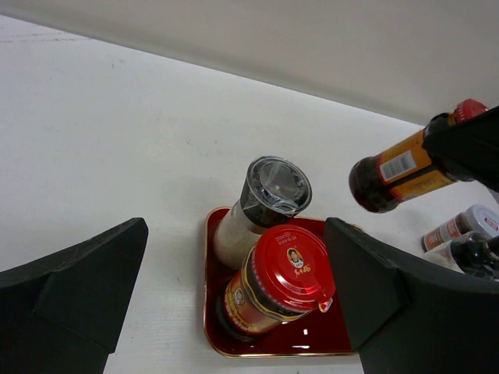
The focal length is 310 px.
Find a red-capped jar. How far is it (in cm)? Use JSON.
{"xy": [283, 282], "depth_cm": 20.6}
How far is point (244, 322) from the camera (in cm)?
25.8
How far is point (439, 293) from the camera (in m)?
0.063
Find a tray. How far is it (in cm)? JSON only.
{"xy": [317, 334], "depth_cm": 33.8}
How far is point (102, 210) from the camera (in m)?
0.342
